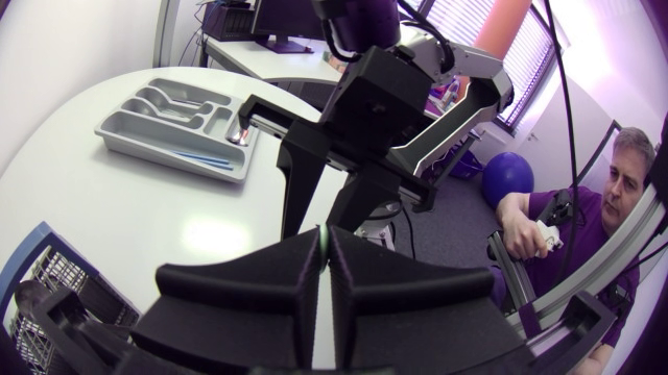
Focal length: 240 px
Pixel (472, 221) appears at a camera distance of 6.5 feet.
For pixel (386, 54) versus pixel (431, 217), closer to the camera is pixel (386, 54).
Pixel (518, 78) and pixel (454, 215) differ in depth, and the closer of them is pixel (454, 215).
